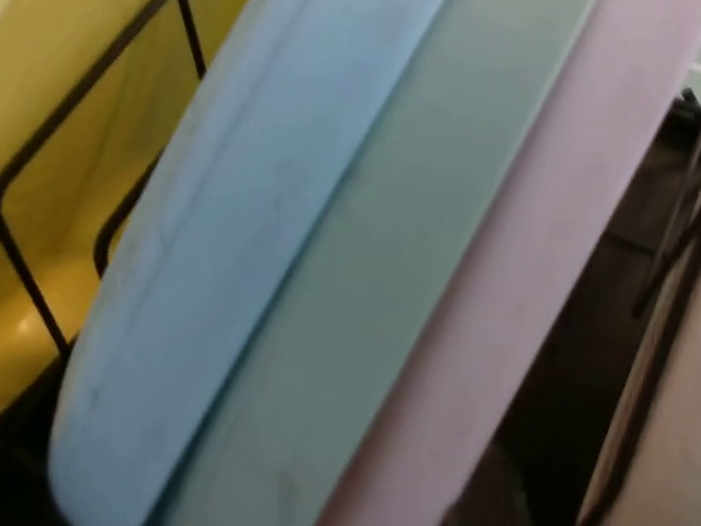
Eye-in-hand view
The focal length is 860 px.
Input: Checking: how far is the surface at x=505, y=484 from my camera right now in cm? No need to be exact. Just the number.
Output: 10
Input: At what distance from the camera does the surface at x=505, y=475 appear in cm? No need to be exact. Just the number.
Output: 10
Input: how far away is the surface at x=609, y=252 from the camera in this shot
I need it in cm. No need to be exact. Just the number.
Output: 35
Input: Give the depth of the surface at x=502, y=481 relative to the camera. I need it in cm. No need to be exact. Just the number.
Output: 10
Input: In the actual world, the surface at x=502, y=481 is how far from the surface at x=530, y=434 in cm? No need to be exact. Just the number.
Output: 22
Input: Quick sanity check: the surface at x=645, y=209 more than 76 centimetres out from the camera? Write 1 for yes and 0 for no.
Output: 0
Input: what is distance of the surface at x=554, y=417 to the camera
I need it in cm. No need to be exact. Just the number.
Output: 31
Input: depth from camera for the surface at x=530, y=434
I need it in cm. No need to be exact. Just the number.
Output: 31
